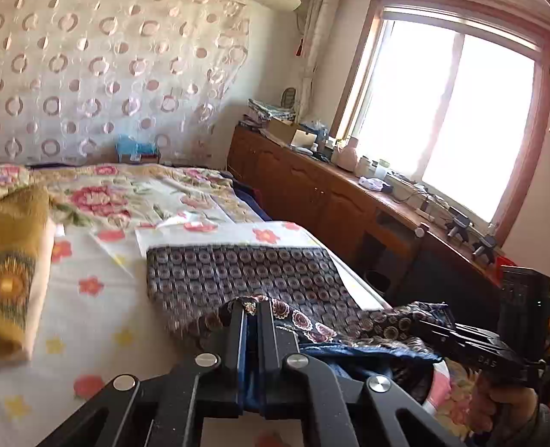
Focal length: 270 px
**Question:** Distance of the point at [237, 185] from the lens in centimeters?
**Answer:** The distance between the lens and the point at [237, 185] is 143cm.

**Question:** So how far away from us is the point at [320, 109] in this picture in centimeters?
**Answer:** The range from the camera to the point at [320, 109] is 198cm.

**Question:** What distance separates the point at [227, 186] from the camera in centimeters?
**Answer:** The range from the camera to the point at [227, 186] is 138cm.

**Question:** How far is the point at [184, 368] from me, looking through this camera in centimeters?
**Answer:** From the viewpoint of this photo, the point at [184, 368] is 7cm away.

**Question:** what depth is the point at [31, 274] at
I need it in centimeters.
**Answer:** The range from the camera to the point at [31, 274] is 19cm.

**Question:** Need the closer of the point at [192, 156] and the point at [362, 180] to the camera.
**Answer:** Of the two, the point at [192, 156] and the point at [362, 180], the one nearest the camera is the point at [362, 180].

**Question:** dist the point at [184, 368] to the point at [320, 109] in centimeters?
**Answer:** The distance from the point at [184, 368] to the point at [320, 109] is 217cm.

